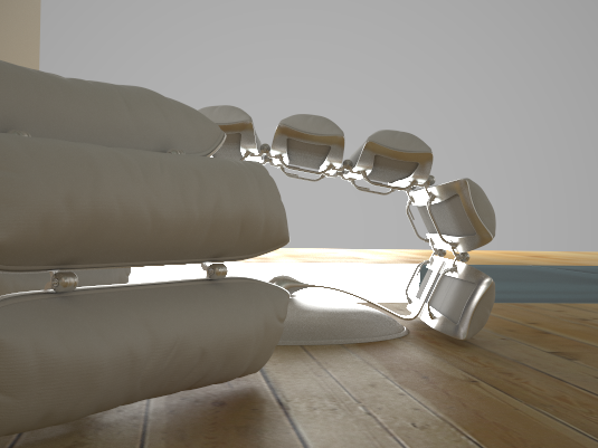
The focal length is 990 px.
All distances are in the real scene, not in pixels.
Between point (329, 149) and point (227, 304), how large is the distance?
2.07ft

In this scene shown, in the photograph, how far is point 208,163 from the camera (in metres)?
1.19

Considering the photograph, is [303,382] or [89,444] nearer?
[89,444]

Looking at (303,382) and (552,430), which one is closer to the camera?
(552,430)

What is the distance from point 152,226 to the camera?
106 cm

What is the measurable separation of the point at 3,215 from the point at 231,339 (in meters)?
0.39

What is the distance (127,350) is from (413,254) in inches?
231

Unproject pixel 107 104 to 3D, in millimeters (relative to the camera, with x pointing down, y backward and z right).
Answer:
(-144, -1182, -229)

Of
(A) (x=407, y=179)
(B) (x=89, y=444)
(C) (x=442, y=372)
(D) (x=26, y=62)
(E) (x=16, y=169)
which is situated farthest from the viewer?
(D) (x=26, y=62)

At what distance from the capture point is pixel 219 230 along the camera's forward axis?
1178mm

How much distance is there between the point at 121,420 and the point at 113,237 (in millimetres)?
216

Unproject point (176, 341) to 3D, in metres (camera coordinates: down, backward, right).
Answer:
(0.13, -1.09, -0.14)

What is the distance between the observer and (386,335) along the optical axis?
1876 mm

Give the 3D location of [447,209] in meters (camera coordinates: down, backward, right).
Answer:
(-0.03, -1.83, 0.27)

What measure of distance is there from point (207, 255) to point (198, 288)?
44mm

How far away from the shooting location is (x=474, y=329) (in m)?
1.77

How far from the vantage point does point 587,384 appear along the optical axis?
138cm

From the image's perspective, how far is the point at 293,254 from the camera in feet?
21.2

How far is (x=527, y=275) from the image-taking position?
4.24m

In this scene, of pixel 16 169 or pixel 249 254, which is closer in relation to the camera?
pixel 16 169

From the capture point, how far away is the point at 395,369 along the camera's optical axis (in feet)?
4.91

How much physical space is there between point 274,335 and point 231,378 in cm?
9

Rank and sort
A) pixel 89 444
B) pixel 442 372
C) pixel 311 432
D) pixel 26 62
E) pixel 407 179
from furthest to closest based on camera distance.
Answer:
pixel 26 62 → pixel 407 179 → pixel 442 372 → pixel 311 432 → pixel 89 444
